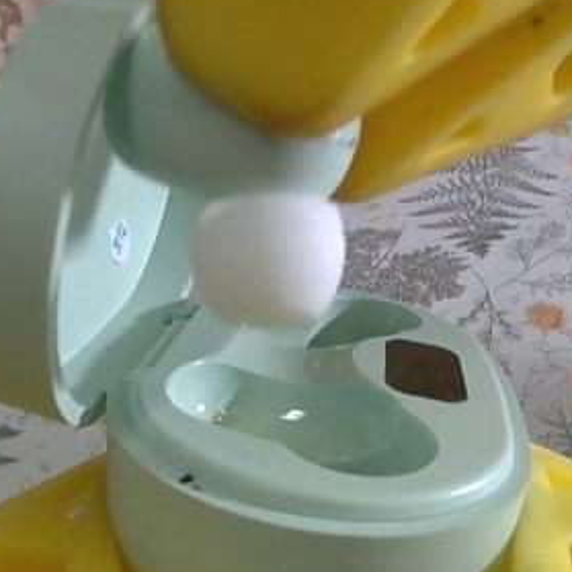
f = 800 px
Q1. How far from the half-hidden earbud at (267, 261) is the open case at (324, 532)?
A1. 2.0 centimeters

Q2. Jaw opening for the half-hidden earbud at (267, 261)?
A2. 1.2 centimeters

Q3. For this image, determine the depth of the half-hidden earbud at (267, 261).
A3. 6.2 centimeters

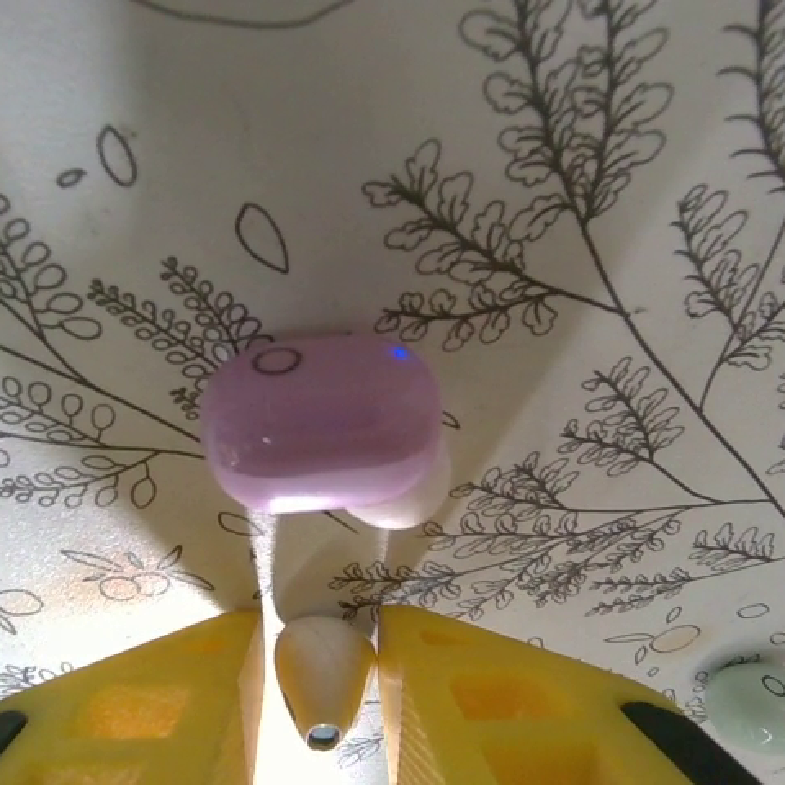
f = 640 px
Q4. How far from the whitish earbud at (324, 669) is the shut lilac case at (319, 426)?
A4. 4.5 centimeters

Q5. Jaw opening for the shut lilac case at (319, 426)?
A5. 2.1 centimeters

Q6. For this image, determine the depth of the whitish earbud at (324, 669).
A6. 8.3 centimeters

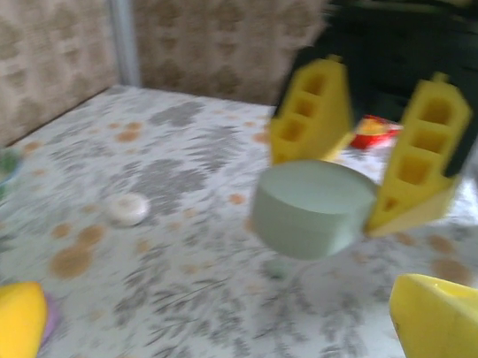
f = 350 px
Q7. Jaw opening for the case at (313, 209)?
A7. 4.3 centimeters

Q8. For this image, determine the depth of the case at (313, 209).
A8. 11.8 centimeters

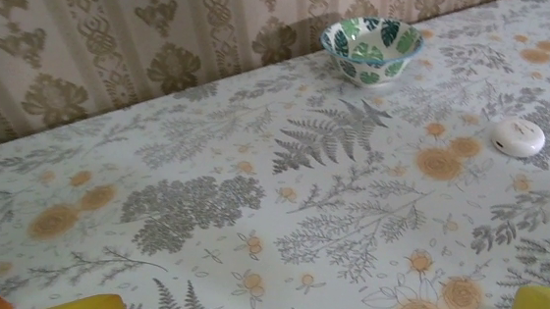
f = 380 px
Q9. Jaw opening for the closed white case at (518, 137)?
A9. 5.1 centimeters

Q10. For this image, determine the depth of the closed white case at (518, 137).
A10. 37.6 centimeters

